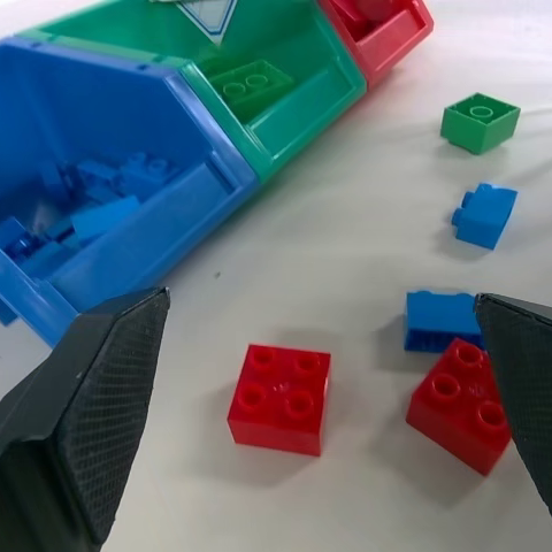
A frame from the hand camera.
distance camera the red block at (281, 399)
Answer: It's about 15.4 centimetres away.
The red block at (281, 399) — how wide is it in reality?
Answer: 3.1 centimetres
